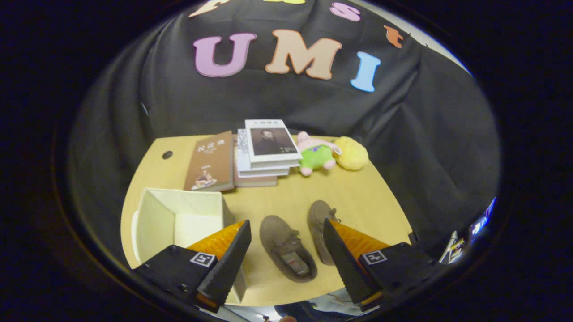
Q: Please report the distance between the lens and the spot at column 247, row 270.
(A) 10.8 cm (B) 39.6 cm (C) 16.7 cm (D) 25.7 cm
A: (D) 25.7 cm
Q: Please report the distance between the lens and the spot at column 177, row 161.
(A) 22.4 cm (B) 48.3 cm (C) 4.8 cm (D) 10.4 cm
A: (B) 48.3 cm
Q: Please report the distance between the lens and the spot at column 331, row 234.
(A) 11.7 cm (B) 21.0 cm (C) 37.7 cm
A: (A) 11.7 cm
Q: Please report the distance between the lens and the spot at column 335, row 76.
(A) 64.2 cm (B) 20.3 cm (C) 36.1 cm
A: (A) 64.2 cm
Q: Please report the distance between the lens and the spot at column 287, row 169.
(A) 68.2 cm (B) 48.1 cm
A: (B) 48.1 cm
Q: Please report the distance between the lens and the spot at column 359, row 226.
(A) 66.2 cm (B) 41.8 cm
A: (B) 41.8 cm
